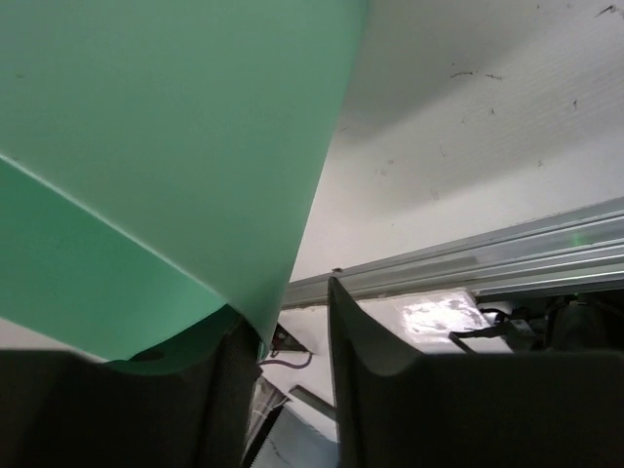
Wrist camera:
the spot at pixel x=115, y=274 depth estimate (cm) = 24.7
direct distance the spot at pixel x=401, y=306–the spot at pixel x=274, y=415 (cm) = 89.4
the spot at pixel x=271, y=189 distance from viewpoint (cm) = 13.4
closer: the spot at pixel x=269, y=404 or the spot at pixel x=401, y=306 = spot at pixel x=401, y=306
